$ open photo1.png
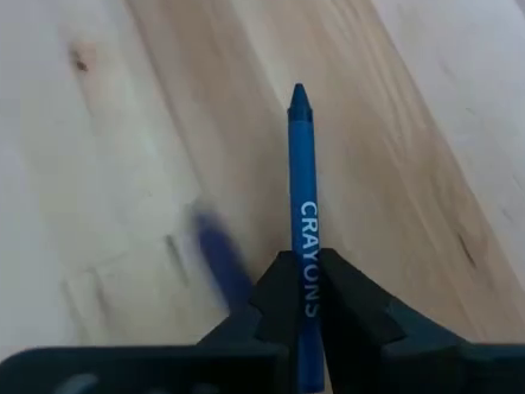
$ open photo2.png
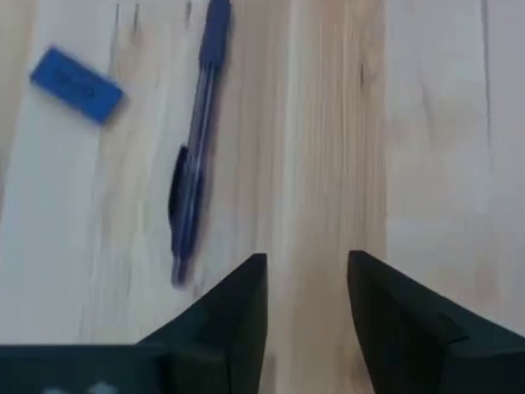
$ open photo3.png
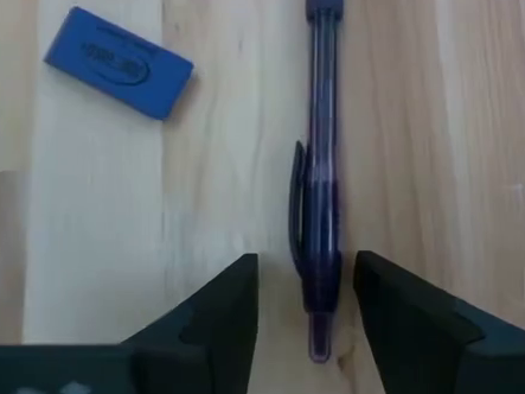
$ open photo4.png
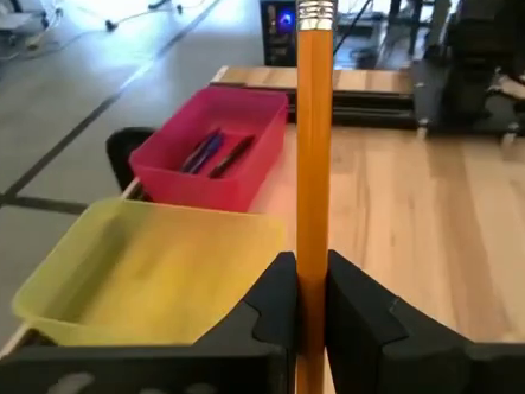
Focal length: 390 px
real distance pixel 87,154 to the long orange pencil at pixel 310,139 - 214 cm
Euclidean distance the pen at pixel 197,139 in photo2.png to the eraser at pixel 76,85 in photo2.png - 6 cm
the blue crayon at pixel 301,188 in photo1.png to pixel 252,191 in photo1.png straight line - 3 cm
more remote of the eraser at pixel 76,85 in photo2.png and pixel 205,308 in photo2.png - The eraser at pixel 76,85 in photo2.png
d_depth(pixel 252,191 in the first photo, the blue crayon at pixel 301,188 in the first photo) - 2 cm
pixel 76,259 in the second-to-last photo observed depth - 12 cm
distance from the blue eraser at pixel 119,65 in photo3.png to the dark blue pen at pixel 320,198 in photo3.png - 7 cm
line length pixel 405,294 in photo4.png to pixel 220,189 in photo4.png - 19 cm
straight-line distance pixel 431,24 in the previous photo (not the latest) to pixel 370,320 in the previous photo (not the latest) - 9 cm
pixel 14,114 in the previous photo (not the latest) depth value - 13 cm
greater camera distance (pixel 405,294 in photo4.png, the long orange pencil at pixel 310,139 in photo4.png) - Pixel 405,294 in photo4.png
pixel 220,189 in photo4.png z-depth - 37 cm
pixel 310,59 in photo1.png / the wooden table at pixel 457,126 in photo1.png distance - 5 cm
